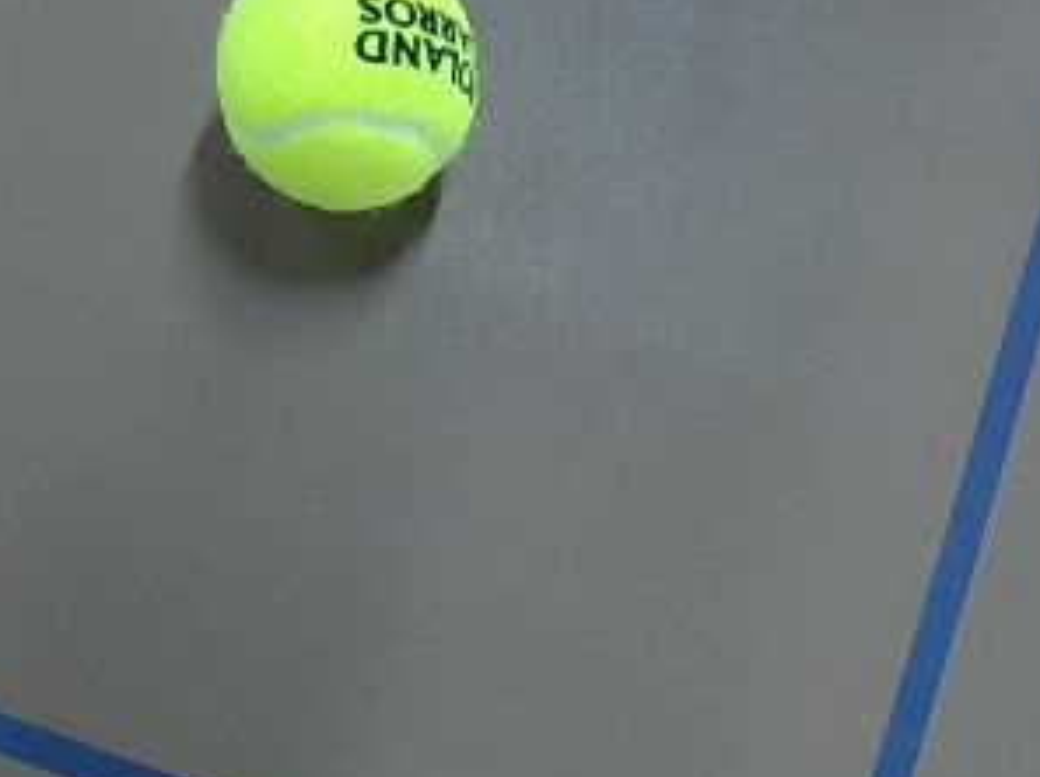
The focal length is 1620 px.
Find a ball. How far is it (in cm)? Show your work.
Position in the image: (344, 43)
Endpoints: (218, 73), (477, 73)
Apparent span = 477 - 218 = 259 px
True span: about 6.5 cm
Distance from the camera = focal length * true span / apparent span = 1620 * 6.5 / 259 = 40.7 cm
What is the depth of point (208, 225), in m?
0.447
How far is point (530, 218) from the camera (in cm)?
45.0
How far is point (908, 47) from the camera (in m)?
0.462
